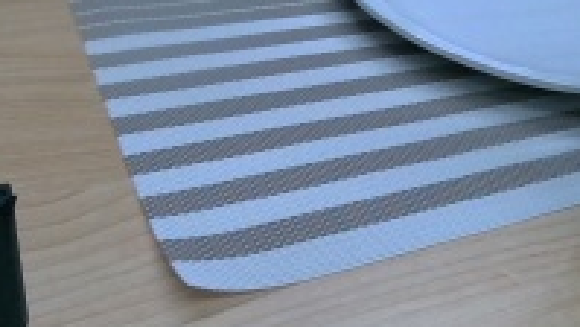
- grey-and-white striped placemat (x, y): (298, 115)
